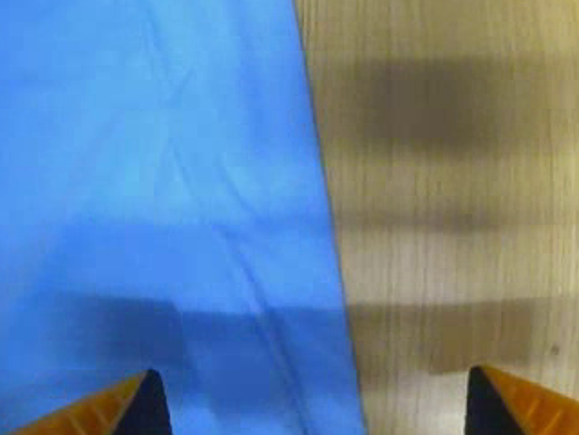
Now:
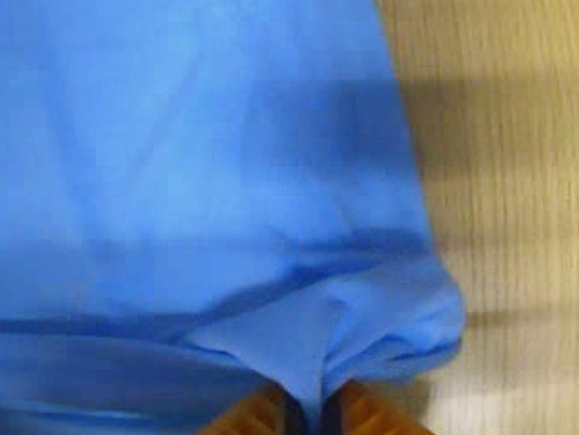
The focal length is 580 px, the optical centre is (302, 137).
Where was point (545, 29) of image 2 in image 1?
[486, 78]
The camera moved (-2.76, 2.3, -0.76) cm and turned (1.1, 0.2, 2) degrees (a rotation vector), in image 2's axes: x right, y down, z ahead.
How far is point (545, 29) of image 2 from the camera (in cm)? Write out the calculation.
Match in image 1: (486, 78)
Lens distortion: too large to triangulate
Depth ≈ 19.2 cm
